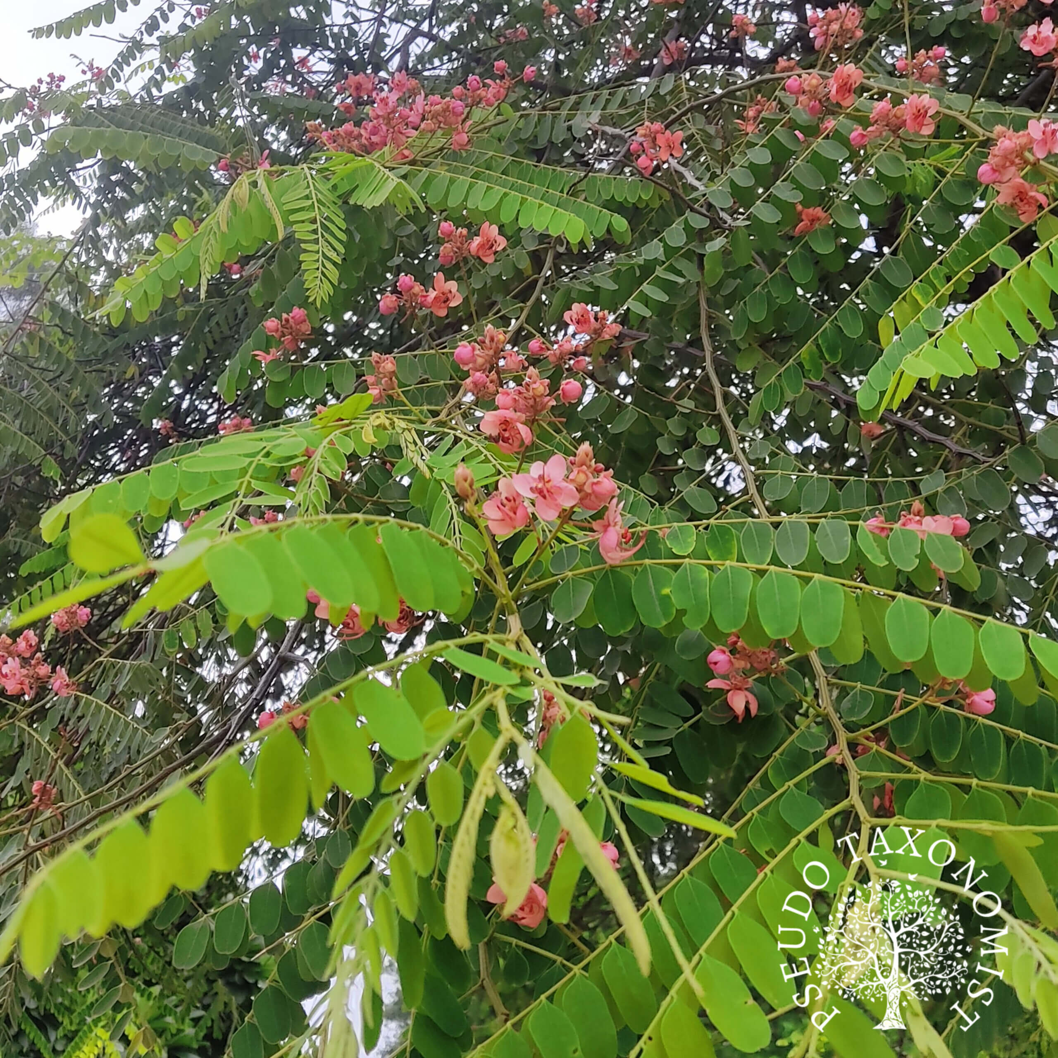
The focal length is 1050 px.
(1) Planning a pinch grasp on the pink flower @ (547, 488): how wide is it? [metres]
Solution: 0.022 m
(2) Planning a pinch grasp on the green leaflet @ (280, 786): how wide is it? [metres]
Solution: 0.016 m
(3) Find the depth of the green leaflet @ (280, 786). [metres]
Solution: 0.309 m
(4) What's the overall length of the pink flower cluster @ (407, 113)? [metres]
Solution: 0.184 m
(5) ok so the pink flower cluster @ (407, 113) and the pink flower @ (547, 488), which one is further away from the camera in this shot
Solution: The pink flower cluster
(6) Report the longest visible dimension of the green leaflet @ (280, 786). [metres]
Solution: 0.037 m
